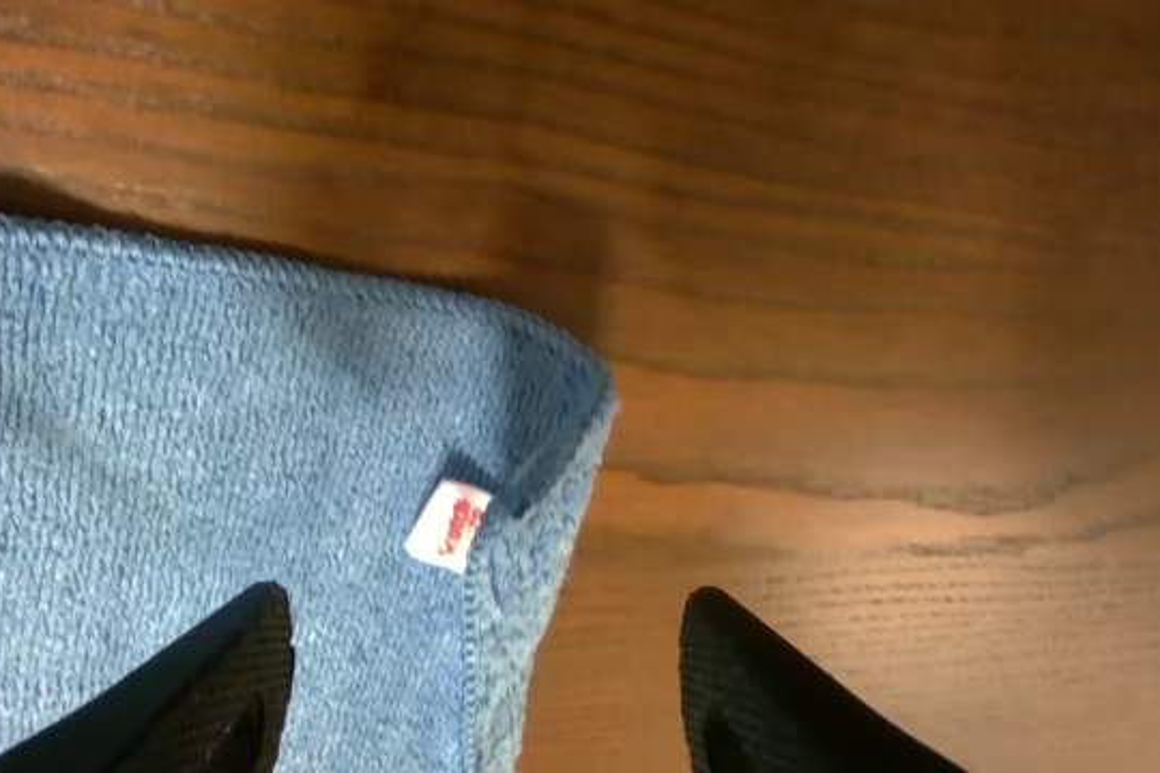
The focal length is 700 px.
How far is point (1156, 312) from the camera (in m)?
0.172
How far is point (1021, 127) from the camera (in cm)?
14.4
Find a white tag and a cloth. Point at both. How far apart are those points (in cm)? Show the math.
White tag: at (450, 522), depth: about 14.5 cm
Cloth: at (125, 387), depth: about 12.2 cm
Difference across the image: about 6.3 cm
Depth difference = 14.5 - 12.2 = 2.3 cm
Distance = sqrt(difference across the image^2 + depth difference^2) = sqrt(6.3^2 + 2.3^2) = 6.7 cm
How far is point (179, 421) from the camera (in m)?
0.126
